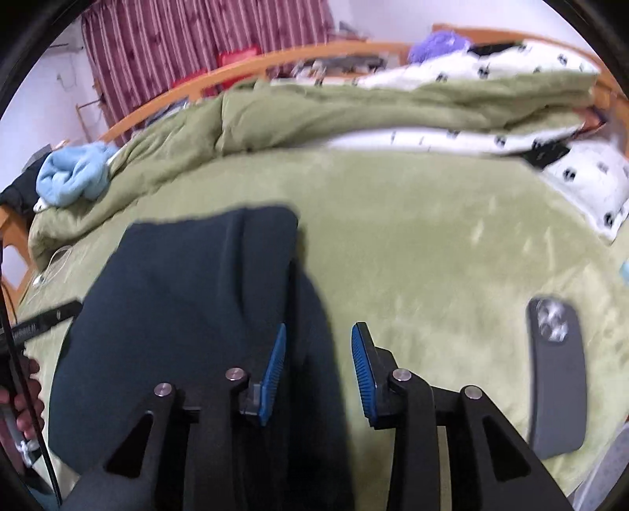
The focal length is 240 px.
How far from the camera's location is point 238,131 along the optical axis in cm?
46.4

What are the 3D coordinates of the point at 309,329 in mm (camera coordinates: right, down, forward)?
(-7, 44, 166)

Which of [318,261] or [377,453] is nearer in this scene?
[377,453]

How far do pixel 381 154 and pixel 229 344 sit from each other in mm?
379

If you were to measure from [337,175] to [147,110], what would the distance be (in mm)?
978

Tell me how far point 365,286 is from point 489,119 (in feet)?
1.54

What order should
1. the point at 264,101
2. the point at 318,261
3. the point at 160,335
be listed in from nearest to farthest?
the point at 160,335, the point at 318,261, the point at 264,101

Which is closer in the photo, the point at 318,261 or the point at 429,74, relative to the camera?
the point at 318,261

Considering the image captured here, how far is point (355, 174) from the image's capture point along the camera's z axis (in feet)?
1.11

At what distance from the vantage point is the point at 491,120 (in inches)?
13.30

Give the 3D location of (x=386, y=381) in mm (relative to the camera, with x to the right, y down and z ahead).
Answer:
(24, 40, 76)

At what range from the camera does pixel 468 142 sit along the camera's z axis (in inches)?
14.12

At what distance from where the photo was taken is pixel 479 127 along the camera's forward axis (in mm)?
356

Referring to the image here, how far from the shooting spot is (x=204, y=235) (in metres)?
0.23

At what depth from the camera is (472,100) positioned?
0.33 metres

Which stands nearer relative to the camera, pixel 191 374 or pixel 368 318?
pixel 191 374

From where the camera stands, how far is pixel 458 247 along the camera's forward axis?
0.21 meters

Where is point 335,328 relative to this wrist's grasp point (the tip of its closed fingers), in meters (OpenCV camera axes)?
(0.011, 0.010, 0.055)

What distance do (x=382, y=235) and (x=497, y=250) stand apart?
0.419ft

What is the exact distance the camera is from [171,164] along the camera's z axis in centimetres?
48.9

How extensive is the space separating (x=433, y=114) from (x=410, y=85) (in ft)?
0.36

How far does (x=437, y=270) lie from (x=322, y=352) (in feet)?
0.42

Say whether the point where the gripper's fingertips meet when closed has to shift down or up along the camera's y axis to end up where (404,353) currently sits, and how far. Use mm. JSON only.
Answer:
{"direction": "down", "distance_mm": 25}

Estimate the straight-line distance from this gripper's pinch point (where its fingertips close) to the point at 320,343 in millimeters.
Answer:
35

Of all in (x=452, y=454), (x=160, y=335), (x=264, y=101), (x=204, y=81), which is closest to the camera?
(x=452, y=454)

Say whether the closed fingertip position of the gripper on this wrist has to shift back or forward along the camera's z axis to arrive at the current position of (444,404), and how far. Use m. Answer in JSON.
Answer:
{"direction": "back", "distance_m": 0.064}

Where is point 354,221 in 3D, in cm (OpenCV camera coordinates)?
(3.9, -5.2, 26.6)
